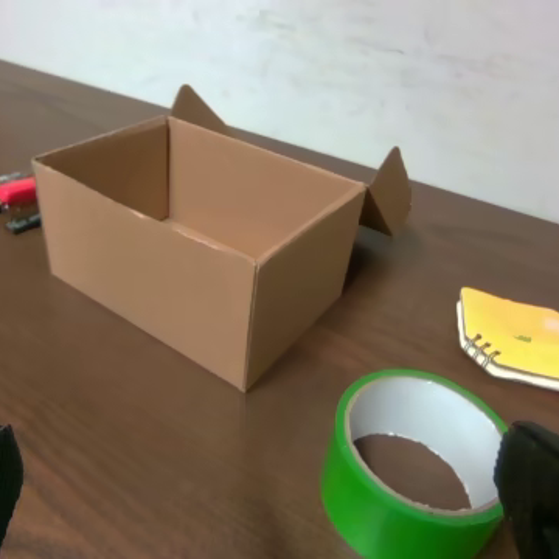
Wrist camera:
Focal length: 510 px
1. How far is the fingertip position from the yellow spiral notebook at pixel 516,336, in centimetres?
Straight-line range from the fingertips to the yellow spiral notebook at pixel 516,336: 31.9cm.
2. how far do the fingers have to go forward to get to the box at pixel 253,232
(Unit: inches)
The remaining forward travel before the fingers are even with the box at pixel 253,232 is 13.2in.
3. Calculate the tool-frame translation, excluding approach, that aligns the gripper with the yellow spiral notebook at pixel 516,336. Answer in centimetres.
The alignment correction needed for the yellow spiral notebook at pixel 516,336 in the gripper's frame is 18.3cm right and 11.4cm down.
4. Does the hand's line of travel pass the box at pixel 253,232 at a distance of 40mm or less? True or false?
False.
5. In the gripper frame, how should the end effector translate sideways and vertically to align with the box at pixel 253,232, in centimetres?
In gripper coordinates, pointing the fingers straight at the box at pixel 253,232 calls for a shift of 0.3cm left and 7.2cm down.
